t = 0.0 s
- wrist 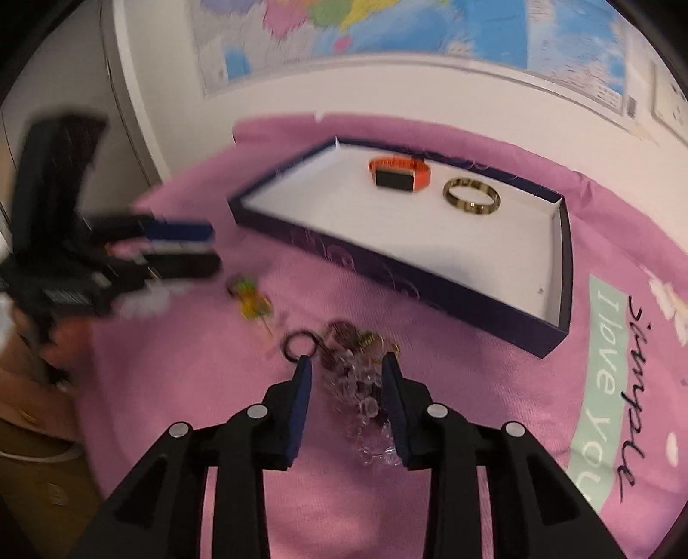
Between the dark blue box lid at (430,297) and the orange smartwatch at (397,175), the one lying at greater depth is the orange smartwatch.
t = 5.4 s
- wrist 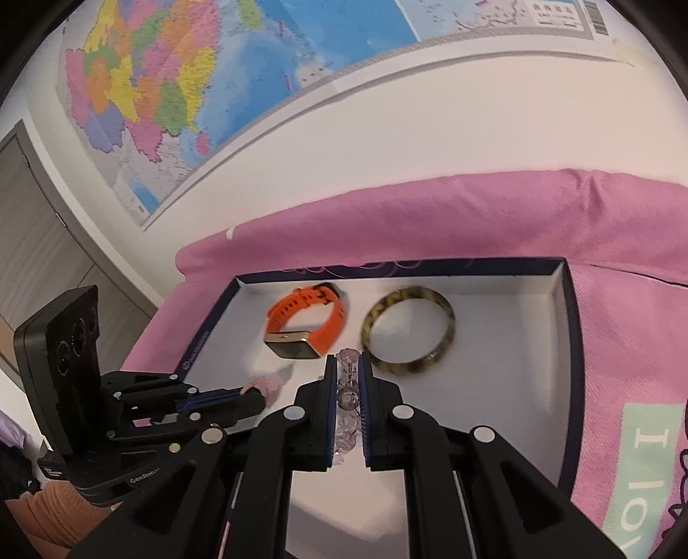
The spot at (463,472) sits 6 centimeters from the camera.
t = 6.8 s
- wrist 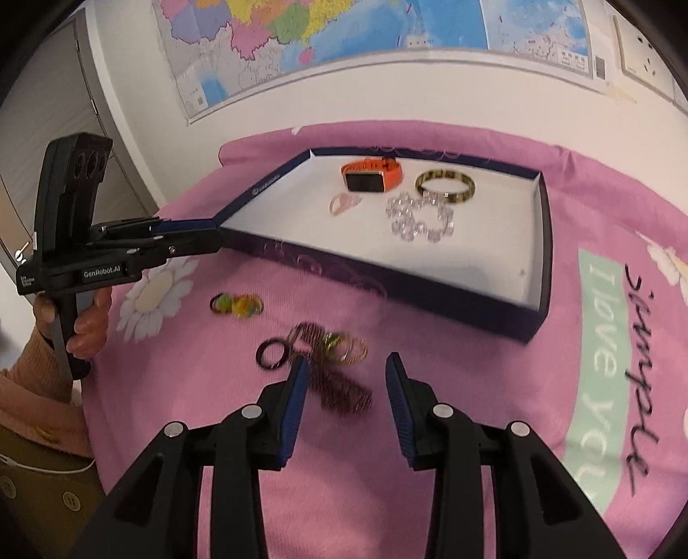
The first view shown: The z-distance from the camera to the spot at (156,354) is 16 centimeters.
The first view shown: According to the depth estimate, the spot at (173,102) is 62 centimeters from the camera.
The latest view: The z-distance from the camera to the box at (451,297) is 13 centimeters.
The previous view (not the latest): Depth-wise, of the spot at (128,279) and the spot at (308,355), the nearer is the spot at (308,355).
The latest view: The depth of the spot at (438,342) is 14 centimeters.
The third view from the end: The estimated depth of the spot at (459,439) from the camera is 6 centimeters.
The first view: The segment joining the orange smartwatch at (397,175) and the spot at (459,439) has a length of 24 centimeters.
